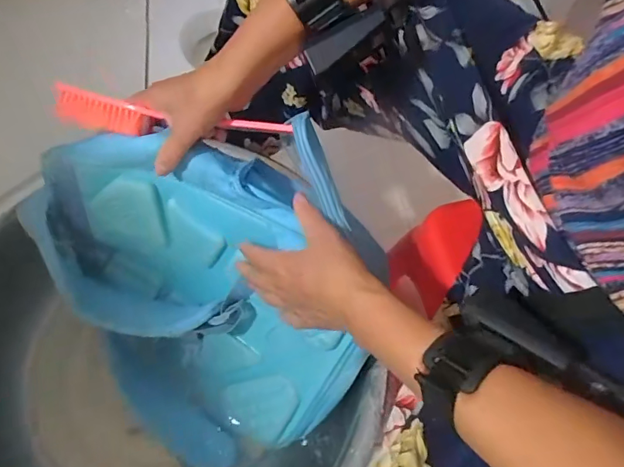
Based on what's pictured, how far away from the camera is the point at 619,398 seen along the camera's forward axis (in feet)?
0.975

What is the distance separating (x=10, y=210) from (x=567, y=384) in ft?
2.127

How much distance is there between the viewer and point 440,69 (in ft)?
1.328

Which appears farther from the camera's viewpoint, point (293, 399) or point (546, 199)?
point (293, 399)

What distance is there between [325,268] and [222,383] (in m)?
0.292

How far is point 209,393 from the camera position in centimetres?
56.9

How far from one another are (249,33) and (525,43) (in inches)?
9.63

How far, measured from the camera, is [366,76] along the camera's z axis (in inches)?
18.71

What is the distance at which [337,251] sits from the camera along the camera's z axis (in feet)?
1.206

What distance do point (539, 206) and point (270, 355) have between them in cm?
33.3

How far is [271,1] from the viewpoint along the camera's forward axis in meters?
0.356

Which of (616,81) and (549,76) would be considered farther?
(549,76)

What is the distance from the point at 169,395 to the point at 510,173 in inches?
18.07

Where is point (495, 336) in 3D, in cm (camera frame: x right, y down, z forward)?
(11.3, 6.4, 30.1)

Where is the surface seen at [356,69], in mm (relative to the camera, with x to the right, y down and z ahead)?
(45, -172, 478)

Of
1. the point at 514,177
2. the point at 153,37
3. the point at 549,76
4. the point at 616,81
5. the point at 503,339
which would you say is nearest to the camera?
the point at 616,81

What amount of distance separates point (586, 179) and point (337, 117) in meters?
0.370

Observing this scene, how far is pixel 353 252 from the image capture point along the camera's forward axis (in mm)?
368

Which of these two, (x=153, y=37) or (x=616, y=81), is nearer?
(x=616, y=81)

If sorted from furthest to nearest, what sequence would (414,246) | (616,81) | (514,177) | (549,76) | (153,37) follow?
(153,37)
(414,246)
(549,76)
(514,177)
(616,81)

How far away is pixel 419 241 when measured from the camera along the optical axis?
52.8 cm

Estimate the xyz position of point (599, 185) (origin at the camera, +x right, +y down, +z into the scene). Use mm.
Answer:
(142, -24, 241)

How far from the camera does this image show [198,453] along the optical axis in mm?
544
